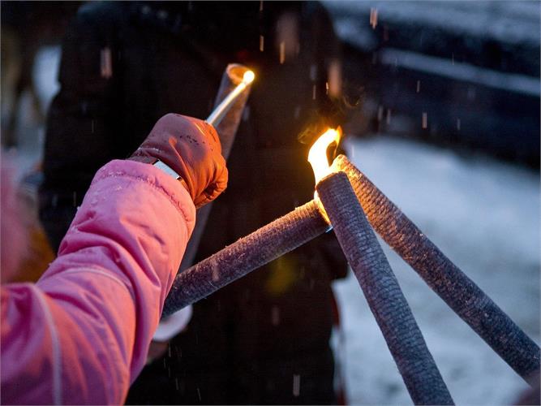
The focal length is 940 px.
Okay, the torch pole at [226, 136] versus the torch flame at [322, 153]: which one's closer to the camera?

The torch flame

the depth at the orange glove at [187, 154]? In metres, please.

1.061 m

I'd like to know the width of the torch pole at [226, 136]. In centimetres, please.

4.6 cm

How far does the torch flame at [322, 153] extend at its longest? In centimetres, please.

6.2 cm

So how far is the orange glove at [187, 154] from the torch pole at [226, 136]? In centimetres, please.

19.1 cm

